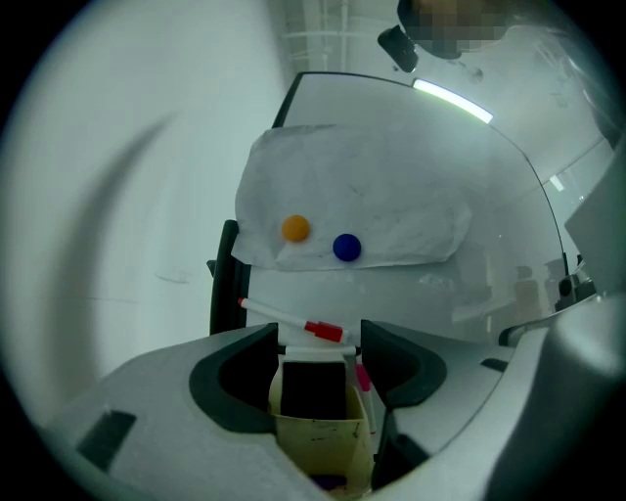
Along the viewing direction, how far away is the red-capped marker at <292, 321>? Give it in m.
Approx. 0.138 m.
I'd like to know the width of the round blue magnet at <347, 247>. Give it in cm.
Approx. 3.0 cm.
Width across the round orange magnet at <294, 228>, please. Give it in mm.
Approx. 30 mm.
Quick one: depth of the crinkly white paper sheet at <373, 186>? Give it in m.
Approx. 0.165 m.
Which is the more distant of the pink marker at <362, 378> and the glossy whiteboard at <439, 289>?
The glossy whiteboard.
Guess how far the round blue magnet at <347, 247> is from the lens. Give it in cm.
Approx. 14.8 cm.
